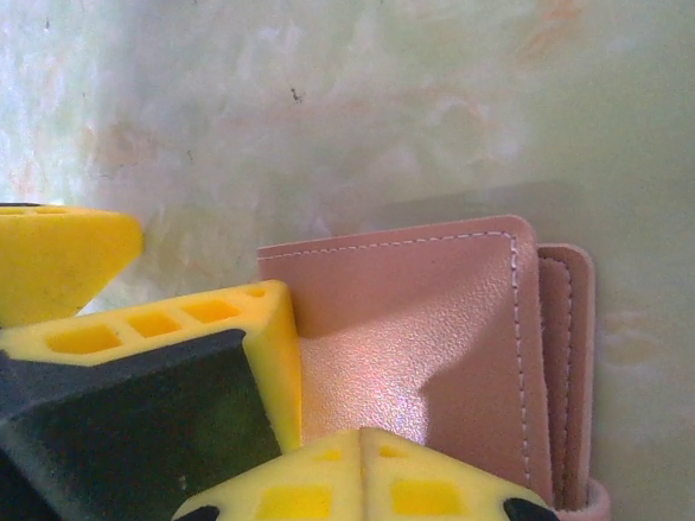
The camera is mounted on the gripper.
* **the surface at (582, 391) observed depth:** 8.2 centimeters.
* **distance between the surface at (198, 121) and the surface at (587, 267):** 12.7 centimeters.
* **the surface at (587, 267) camera distance:** 8.0 centimeters.
* **measured depth of the surface at (534, 287):** 8.1 centimeters.
* **the surface at (637, 188) depth:** 7.6 centimeters.
* **real distance the surface at (534, 287) to the surface at (573, 275):** 0.8 centimeters.
* **the surface at (573, 275) or the surface at (198, 121) nearer camera:** The surface at (573, 275).
